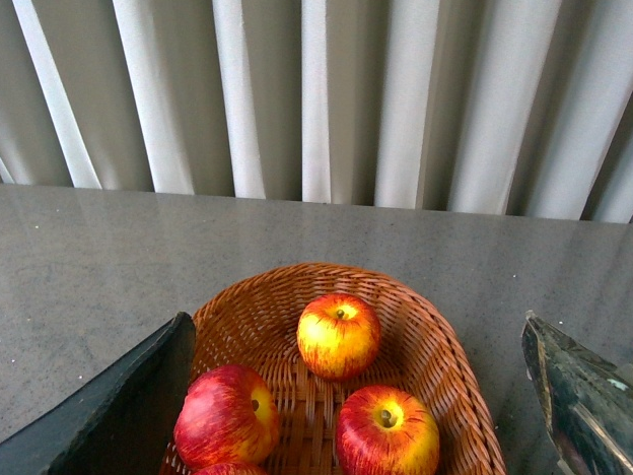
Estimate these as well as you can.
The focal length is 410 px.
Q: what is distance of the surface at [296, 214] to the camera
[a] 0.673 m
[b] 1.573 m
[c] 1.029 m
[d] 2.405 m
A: [a]
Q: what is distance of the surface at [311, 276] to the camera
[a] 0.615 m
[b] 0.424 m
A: [b]
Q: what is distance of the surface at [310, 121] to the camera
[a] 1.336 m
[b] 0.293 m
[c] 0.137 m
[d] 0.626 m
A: [d]
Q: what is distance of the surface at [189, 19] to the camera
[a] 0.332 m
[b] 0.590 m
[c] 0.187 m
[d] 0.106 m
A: [b]
